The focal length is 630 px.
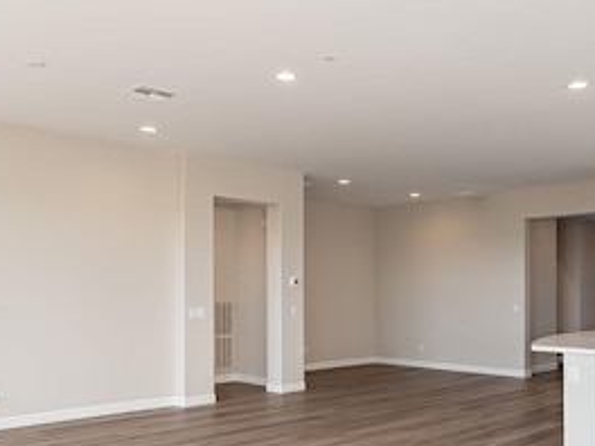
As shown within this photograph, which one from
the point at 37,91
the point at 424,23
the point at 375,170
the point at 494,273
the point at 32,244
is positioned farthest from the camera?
the point at 494,273

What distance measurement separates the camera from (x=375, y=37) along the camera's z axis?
415cm

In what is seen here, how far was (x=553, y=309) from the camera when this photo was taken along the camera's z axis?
1021 cm

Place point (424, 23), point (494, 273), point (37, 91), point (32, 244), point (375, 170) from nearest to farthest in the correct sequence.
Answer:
point (424, 23) < point (37, 91) < point (32, 244) < point (375, 170) < point (494, 273)

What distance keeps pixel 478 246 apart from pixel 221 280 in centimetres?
422

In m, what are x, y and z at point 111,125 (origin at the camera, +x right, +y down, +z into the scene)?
(-1.76, -0.91, 6.58)

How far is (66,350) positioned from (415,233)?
6.44m

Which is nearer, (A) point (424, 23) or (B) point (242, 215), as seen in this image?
(A) point (424, 23)

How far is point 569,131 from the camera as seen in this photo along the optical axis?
248 inches

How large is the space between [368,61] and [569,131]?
9.36 ft

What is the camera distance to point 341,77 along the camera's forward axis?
16.1 ft

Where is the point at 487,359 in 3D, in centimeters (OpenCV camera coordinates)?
(316, 225, 994)

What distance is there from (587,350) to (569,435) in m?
0.70

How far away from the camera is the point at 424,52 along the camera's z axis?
4.36 meters

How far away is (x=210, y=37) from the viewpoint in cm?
428

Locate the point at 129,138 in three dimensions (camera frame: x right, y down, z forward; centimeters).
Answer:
(-173, -85, 713)

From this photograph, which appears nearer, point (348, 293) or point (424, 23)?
point (424, 23)

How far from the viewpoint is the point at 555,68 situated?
4577mm

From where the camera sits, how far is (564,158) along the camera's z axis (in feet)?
24.7

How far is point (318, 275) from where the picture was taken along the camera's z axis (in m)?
10.9

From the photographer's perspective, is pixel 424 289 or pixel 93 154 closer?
pixel 93 154

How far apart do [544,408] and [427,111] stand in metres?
3.66

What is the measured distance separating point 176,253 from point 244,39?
387 centimetres
